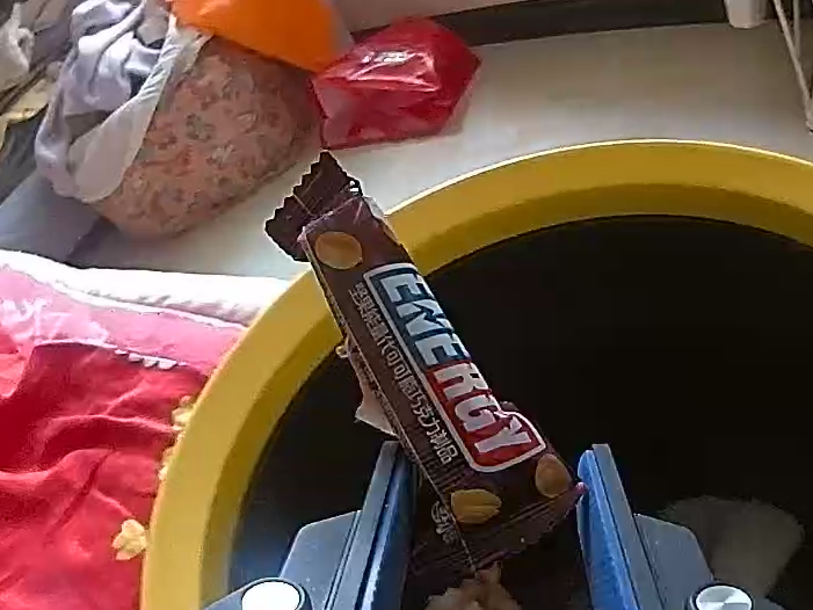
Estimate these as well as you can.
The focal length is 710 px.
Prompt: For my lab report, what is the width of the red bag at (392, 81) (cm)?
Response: 36.5 cm

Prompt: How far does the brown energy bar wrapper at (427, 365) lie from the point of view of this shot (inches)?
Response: 4.6 in

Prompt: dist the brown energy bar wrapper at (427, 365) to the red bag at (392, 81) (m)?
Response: 1.394 m

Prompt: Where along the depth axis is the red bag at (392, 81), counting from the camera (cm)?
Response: 142.2 cm

